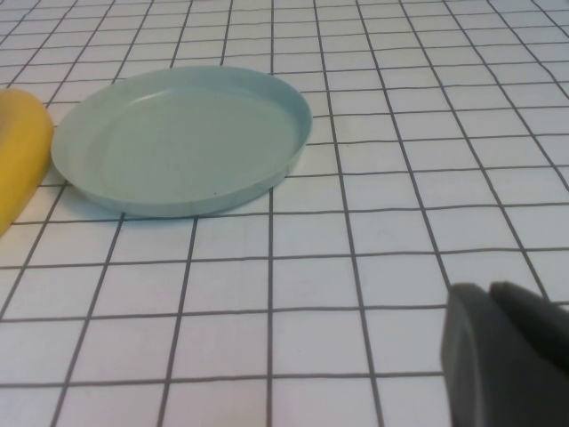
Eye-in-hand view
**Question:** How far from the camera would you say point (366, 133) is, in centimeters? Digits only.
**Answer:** 43.5

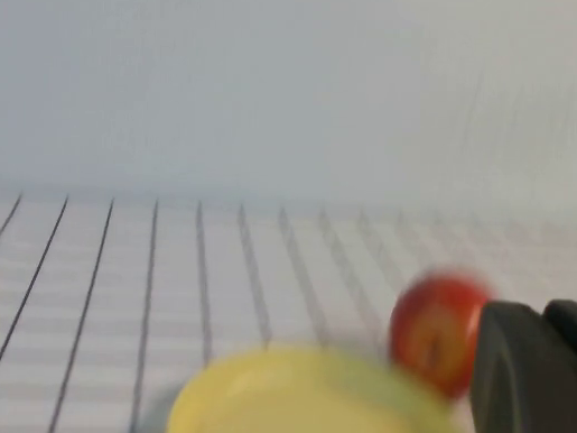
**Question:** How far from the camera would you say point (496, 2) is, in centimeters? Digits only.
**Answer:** 73.4

